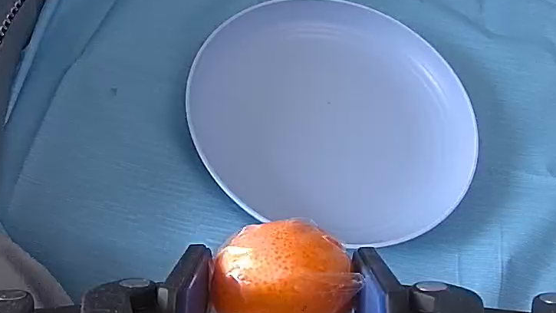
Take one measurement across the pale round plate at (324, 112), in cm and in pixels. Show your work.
Physical span ≈ 19.8 cm
Opposite edges: (188, 75), (476, 163)
Span in the image = √((476 - 188)² + (163 - 75)²) = 301 px
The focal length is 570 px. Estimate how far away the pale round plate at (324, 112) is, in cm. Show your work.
Distance = focal length × physical span / span in the image = 570 × 19.8 / 301 = 37.5 cm
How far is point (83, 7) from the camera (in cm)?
40.9
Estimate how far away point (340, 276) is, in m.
0.13
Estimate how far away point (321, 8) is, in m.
0.42
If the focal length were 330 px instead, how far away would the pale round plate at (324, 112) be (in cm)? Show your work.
Distance = focal length × physical span / span in the image = 330 × 19.8 / 301 = 21.7 cm
